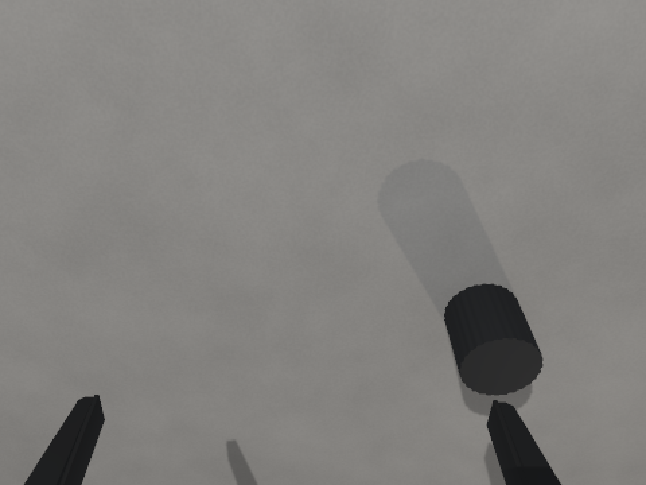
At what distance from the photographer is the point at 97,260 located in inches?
6.72

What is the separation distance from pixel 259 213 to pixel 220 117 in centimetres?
2.9

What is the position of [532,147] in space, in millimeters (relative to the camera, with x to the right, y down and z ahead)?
(53, -24, 153)

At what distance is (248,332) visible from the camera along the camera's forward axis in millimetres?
188

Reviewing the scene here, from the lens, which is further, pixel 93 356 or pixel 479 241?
pixel 93 356

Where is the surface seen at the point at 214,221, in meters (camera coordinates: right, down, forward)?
(-0.030, -0.006, 0.164)

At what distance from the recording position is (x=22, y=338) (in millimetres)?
188

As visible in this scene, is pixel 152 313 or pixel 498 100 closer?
pixel 498 100

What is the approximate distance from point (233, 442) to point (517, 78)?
0.519ft

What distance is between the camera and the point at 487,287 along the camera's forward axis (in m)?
0.177

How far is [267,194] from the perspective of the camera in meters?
0.159

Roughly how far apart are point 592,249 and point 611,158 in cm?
2.9

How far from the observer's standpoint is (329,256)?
0.562 feet

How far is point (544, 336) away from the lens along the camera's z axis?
0.190 metres

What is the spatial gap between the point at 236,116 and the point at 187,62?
17 millimetres

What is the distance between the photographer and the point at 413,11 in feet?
0.438

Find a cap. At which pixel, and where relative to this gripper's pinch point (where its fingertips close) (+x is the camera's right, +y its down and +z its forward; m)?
[491, 340], offset (0.051, -0.012, 0.026)
